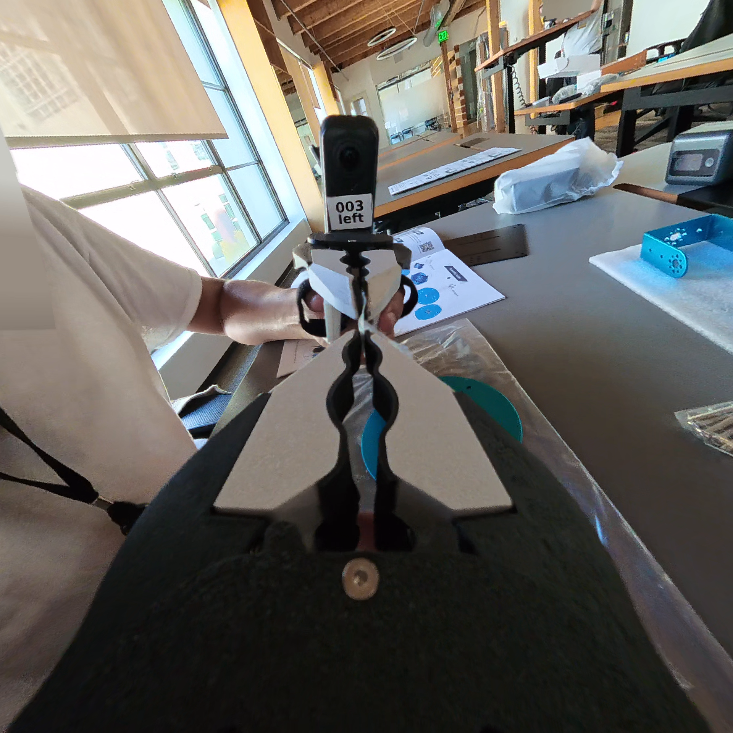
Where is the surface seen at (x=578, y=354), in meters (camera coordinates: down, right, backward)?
(-0.010, 0.173, -0.251)

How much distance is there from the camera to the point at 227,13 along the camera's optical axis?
3.40 meters

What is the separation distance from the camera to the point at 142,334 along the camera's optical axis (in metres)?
0.40

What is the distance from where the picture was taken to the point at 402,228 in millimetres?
1390

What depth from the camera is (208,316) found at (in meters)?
0.46

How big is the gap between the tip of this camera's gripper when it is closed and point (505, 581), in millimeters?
117

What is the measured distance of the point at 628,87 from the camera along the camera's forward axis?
1.49m

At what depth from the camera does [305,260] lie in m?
0.21

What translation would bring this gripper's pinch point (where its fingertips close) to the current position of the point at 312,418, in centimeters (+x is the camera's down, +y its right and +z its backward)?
(3.0, -1.4, 6.6)

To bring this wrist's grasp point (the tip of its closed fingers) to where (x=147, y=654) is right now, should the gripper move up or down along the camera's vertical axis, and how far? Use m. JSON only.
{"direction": "down", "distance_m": 0.054}

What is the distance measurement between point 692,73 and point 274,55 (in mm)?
4719

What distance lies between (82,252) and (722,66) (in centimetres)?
193.4

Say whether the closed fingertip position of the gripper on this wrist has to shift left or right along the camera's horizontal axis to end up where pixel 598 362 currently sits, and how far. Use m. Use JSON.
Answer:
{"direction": "right", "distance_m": 0.180}

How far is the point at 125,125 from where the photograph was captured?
1.93m

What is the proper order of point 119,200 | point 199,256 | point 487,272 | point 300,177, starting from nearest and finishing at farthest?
point 487,272 < point 119,200 < point 199,256 < point 300,177

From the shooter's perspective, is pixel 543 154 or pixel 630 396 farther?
pixel 543 154

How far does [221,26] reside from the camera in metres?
3.46

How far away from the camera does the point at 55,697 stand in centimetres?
4.1

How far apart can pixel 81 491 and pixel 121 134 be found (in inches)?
101.45

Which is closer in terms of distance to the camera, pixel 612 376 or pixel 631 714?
pixel 631 714

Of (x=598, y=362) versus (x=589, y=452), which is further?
(x=598, y=362)

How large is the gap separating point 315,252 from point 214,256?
10.577 feet

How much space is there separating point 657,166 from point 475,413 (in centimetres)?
70.0

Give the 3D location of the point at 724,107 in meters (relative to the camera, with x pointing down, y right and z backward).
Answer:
(-2.067, 2.855, -2.450)

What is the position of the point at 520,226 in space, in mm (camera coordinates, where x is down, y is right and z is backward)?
(-225, 249, -496)

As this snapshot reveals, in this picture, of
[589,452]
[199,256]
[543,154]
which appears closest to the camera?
[589,452]

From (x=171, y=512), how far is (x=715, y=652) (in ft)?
0.64
